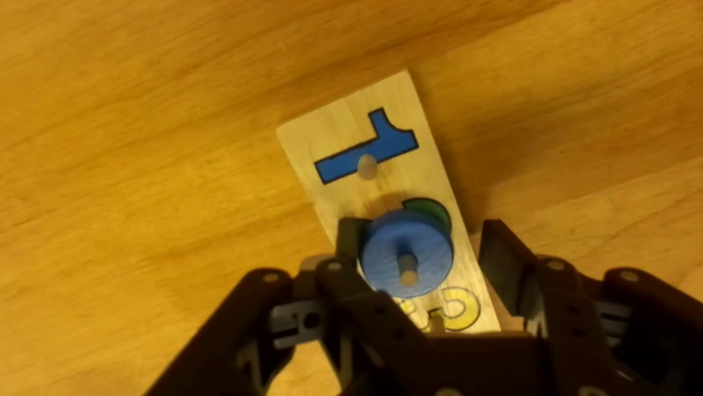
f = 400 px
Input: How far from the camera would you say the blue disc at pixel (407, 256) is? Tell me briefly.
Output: About 15.5 centimetres from the camera.
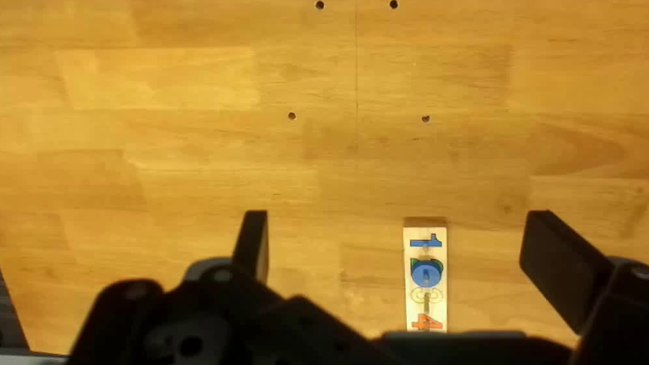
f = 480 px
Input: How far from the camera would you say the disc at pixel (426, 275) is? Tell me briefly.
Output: About 63.2 centimetres from the camera.
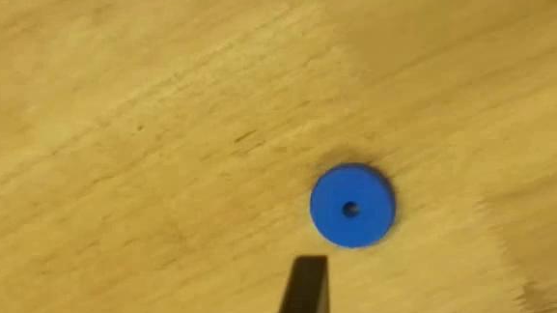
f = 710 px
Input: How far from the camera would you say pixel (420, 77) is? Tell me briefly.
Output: About 29.7 centimetres from the camera.
